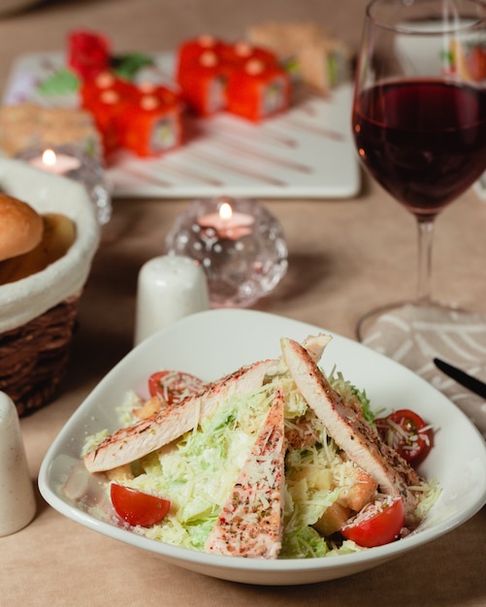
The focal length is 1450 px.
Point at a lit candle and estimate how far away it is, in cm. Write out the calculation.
Location: (228, 222)
Edges: (198, 219), (251, 227)
Apparent span = sqrt((251 - 198)^2 + (227 - 219)^2) = 54 px
Physical span: about 3.6 cm
Depth = focal length * physical span / apparent span = 1450 * 3.6 / 54 = 96.7 cm
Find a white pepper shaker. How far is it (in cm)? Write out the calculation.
Location: (168, 293)
Edges: (135, 343), (196, 262)
Apparent span = sqrt((196 - 135)^2 + (343 - 262)^2) = 101 px
Physical span: about 6.1 cm
Depth = focal length * physical span / apparent span = 1450 * 6.1 / 101 = 87.6 cm
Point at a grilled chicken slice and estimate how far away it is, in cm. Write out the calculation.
Location: (185, 413)
Edges: (86, 467), (327, 335)
Apparent span = sqrt((327 - 86)^2 + (467 - 335)^2) = 275 px
Physical span: about 13.9 cm
Depth = focal length * physical span / apparent span = 1450 * 13.9 / 275 = 73.3 cm
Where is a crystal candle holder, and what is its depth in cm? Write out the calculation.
Location: (232, 248)
Edges: (187, 209), (275, 286)
Apparent span = sqrt((275 - 187)^2 + (286 - 209)^2) = 117 px
Physical span: about 7.7 cm
Depth = focal length * physical span / apparent span = 1450 * 7.7 / 117 = 95.4 cm
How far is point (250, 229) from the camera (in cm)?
96.4
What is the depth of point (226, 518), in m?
0.689
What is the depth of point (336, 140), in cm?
116.6
